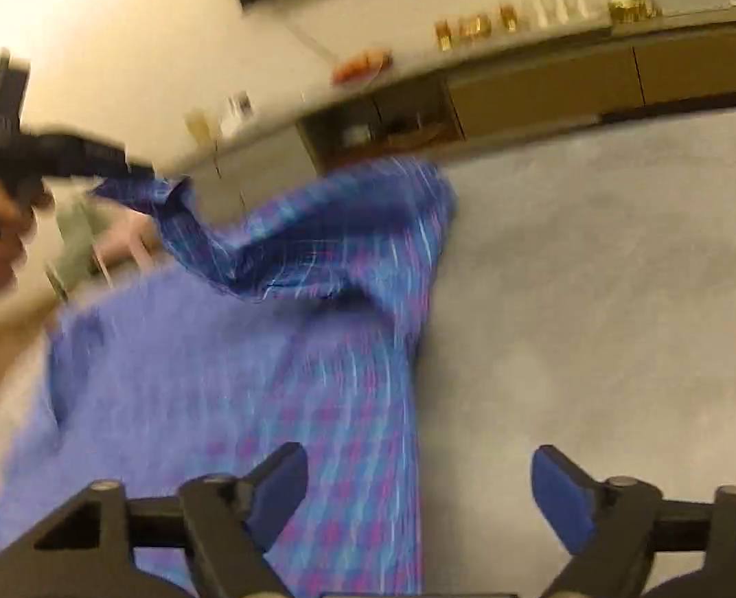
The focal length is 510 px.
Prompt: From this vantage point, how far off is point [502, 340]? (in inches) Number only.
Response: 13.0

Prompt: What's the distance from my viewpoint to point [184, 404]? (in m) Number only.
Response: 0.417

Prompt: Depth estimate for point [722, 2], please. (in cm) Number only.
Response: 117.4

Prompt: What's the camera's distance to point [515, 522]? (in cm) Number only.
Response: 23.4

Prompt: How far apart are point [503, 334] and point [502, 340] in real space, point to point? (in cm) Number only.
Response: 0.6

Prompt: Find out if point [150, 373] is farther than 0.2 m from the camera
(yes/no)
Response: yes

